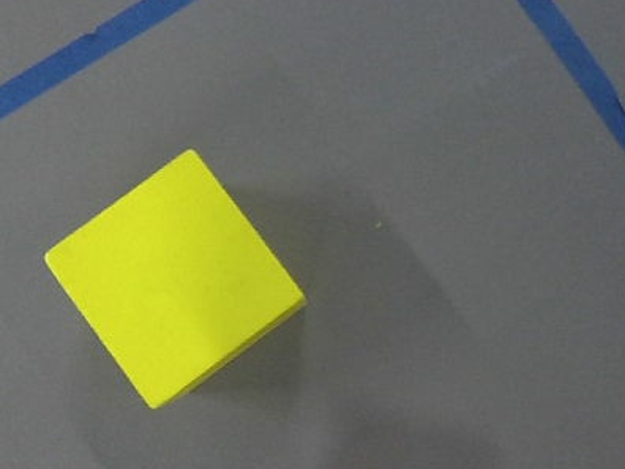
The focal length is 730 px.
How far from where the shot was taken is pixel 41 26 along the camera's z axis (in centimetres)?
25.2

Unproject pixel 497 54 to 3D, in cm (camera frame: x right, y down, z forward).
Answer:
(6.3, -6.1, 25.3)

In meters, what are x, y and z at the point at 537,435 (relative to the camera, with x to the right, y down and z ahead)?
(0.074, 0.066, 0.240)

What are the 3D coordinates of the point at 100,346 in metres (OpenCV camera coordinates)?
(-0.070, 0.037, 0.241)

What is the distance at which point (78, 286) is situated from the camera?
7.37 inches

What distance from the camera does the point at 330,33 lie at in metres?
0.25

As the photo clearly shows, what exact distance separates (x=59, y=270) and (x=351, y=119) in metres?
0.11

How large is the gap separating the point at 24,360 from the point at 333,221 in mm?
112

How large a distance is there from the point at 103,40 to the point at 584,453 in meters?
0.21

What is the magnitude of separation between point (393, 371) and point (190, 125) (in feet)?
0.35

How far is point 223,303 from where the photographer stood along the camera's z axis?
7.34 inches

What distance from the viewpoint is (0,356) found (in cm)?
24.1

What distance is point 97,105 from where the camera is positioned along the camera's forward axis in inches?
9.82

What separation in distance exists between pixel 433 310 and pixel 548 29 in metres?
0.10

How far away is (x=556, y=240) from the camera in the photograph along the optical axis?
0.25 meters

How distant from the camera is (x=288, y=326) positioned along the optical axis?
0.797 feet

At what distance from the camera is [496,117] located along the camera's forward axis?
0.822 ft

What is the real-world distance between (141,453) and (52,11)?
0.498 ft
